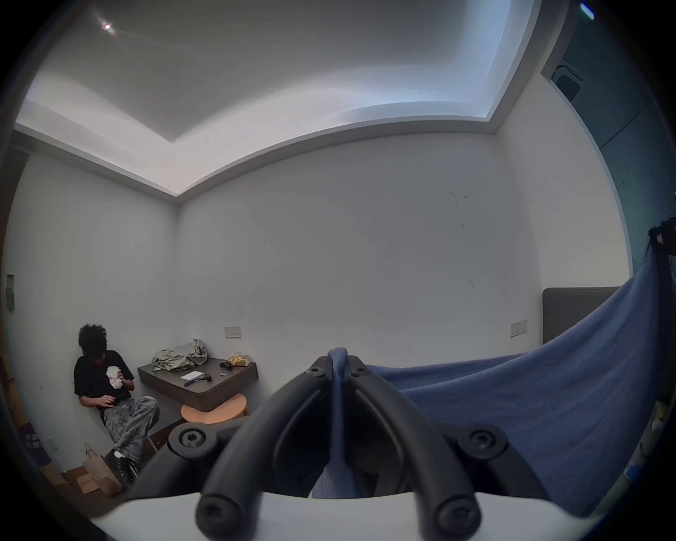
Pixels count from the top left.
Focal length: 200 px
i need the depth for the point at (351, 273)
about 1.29 m
For this image, determine the depth of the point at (315, 302).
about 1.33 m
If you stretched a string from the point at (289, 312) straight to the point at (387, 273), how long would it be?
about 0.72 m
Work out how far the point at (387, 273) is from the camera's viewpoint.
about 1.25 m
